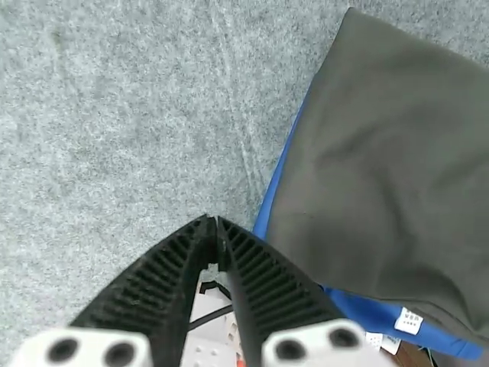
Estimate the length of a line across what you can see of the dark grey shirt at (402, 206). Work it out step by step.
Real size ≈ 13.9 cm
Endpoints: (368, 295), (460, 56)
Size in the image = √((460 - 368)² + (295 - 56)²) = 256 px
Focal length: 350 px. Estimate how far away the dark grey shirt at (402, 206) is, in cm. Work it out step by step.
Distance from the camera = focal length · real size / size in the image = 350 · 13.9 / 256 = 19.0 cm
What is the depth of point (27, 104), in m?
0.227
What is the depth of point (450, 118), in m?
0.188
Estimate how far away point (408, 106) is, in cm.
18.8
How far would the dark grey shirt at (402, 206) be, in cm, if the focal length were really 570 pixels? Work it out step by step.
Distance from the camera = focal length · real size / size in the image = 570 · 13.9 / 256 = 30.9 cm
